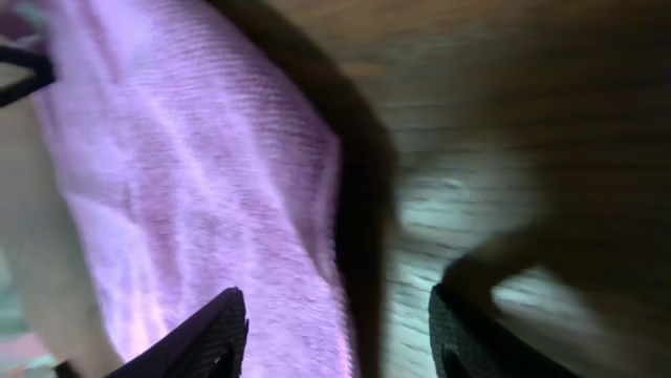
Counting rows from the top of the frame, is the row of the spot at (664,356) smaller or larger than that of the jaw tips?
larger
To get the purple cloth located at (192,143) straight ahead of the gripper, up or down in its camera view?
up
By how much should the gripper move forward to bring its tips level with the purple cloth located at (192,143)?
6.5 cm
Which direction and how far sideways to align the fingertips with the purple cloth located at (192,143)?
left by 5.9 cm
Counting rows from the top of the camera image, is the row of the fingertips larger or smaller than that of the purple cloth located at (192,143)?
larger
